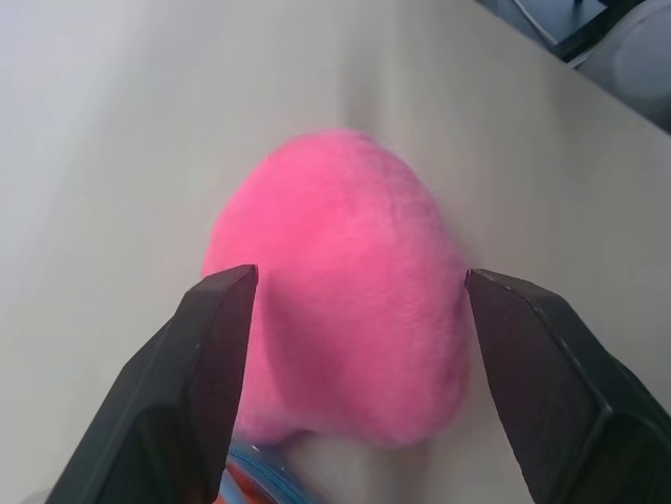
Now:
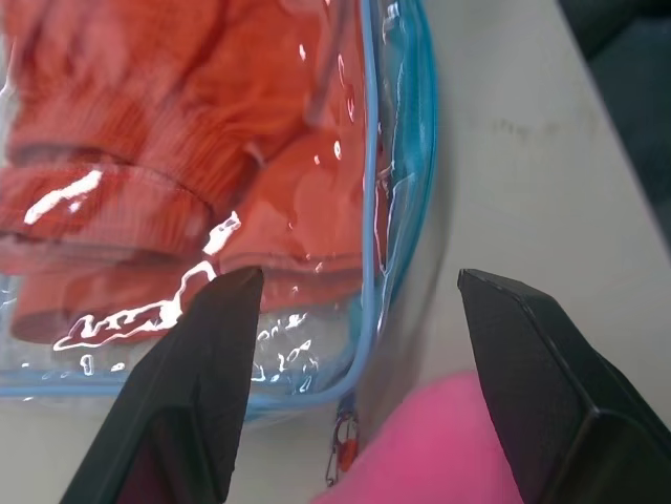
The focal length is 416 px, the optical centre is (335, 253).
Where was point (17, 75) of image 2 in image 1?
out of view
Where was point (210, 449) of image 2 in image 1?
on the gripper
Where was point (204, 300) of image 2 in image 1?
on the gripper
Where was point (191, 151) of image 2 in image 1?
out of view
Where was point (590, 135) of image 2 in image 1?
out of view
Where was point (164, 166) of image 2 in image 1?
out of view
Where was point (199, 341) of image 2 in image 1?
on the gripper
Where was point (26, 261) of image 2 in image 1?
out of view
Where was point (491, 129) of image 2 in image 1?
out of view
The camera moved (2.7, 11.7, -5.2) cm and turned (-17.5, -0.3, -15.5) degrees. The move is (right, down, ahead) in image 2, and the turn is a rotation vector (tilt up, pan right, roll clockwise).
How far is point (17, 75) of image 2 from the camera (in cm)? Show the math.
Same point in image 1: out of view, so can't triangulate
Depth by eye ≈ 18.4 cm
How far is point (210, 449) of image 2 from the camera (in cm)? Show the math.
Same point in image 1: it moves with the camera, so can't triangulate
Depth by eye ≈ 6.6 cm
